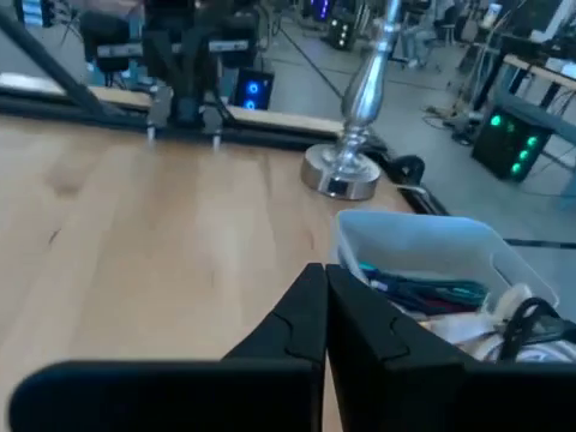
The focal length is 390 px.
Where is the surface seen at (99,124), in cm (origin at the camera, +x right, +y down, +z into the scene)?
(-30.6, -14.9, 62.9)

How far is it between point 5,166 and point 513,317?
1.864ft

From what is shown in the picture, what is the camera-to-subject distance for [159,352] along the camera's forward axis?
1.039 feet

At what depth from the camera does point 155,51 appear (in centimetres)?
44.0

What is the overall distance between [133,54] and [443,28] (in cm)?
537.6

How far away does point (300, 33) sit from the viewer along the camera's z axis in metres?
5.07

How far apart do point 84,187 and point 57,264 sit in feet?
0.47

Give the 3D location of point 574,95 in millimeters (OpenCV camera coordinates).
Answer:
(2356, -992, 3159)

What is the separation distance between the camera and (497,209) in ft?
9.07

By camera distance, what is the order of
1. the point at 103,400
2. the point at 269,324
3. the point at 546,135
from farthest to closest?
the point at 546,135 → the point at 269,324 → the point at 103,400

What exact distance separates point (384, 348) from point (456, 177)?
3.36 metres

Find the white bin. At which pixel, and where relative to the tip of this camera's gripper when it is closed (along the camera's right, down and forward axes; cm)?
[435,259], offset (16.5, 3.4, 35.6)

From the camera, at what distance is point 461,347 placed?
255 mm

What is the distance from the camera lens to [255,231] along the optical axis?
48.4 centimetres

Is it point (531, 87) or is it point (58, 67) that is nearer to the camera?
point (58, 67)

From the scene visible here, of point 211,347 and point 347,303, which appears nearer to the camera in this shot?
point 347,303

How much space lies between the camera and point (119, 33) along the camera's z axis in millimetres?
424

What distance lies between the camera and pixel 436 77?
5.04 metres
